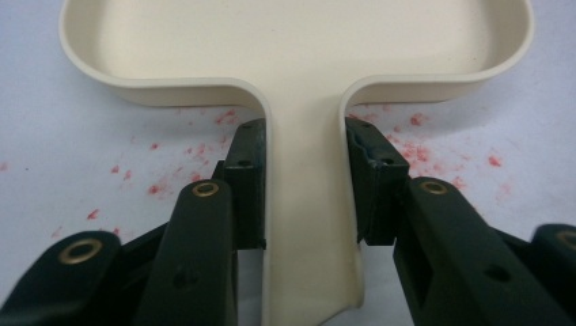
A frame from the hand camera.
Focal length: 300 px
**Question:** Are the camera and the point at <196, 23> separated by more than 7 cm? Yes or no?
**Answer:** yes

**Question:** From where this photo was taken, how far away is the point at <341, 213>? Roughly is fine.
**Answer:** Its depth is about 10 cm.

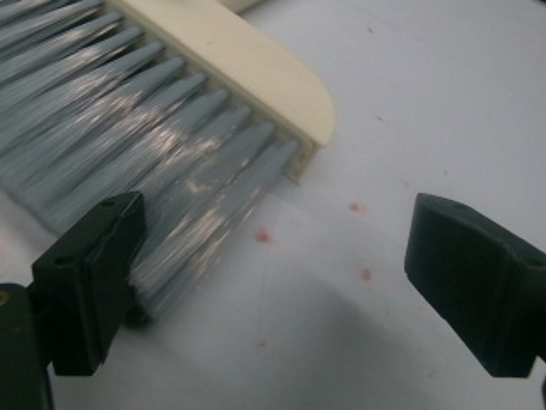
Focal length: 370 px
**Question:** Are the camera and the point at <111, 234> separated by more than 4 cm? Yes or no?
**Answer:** yes

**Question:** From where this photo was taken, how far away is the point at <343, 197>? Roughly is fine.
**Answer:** Its depth is about 14 cm.

